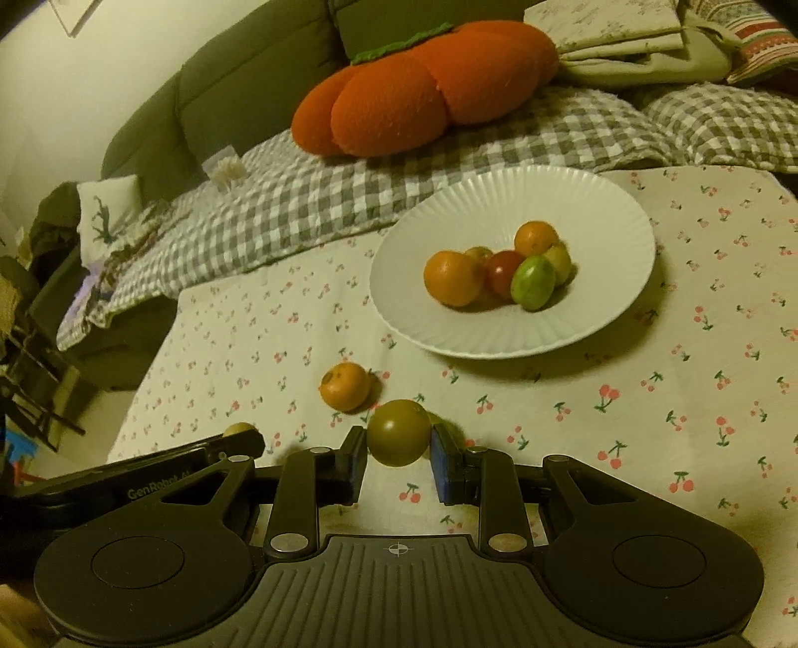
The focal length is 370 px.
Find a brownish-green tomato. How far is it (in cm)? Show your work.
Pixel: (397, 435)
Edge pixels: (399, 400), (399, 466)
Span in the image = 466 - 400 = 66 px
Actual span ≈ 2.6 cm
Distance = focal length · actual span / span in the image = 370 · 2.6 / 66 = 14.6 cm
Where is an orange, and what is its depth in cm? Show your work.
Pixel: (453, 275)
Edge pixels: (423, 271), (482, 286)
Span in the image = √((482 - 423)² + (286 - 271)²) = 61 px
Actual span ≈ 4.0 cm
Distance = focal length · actual span / span in the image = 370 · 4.0 / 61 = 24.3 cm
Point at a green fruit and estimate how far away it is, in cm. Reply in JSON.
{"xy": [536, 277], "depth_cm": 21.7}
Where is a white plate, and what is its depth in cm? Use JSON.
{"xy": [602, 224], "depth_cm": 24.1}
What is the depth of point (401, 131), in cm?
33.4
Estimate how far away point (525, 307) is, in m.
0.23
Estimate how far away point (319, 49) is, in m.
0.68
